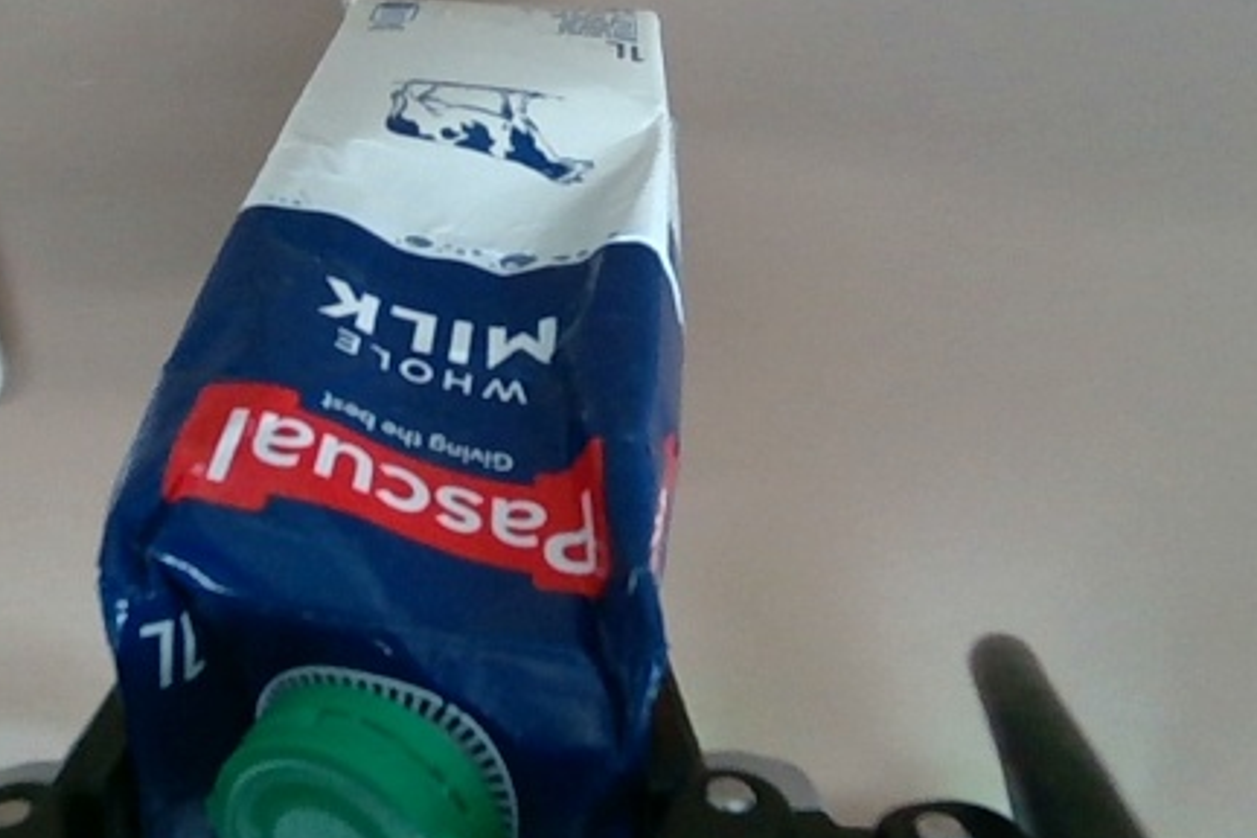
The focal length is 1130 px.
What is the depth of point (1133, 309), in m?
0.43
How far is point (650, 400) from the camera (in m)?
0.15
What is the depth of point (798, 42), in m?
0.39
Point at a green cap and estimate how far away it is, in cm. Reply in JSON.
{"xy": [365, 836], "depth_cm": 10.9}
